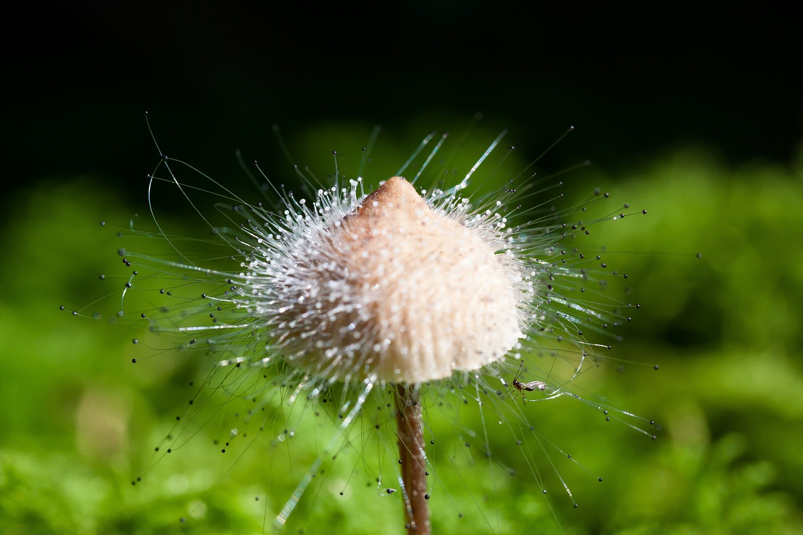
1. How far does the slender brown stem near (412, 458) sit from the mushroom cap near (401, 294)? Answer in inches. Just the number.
0.4
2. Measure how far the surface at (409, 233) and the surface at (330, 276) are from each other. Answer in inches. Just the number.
0.2
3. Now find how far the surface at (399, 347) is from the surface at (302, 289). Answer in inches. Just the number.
0.3
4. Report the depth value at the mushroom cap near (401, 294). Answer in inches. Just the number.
2.1
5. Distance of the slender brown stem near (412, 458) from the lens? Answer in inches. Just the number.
2.2
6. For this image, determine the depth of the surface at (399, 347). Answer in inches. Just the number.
2.0
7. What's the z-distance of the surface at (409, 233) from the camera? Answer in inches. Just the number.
2.1
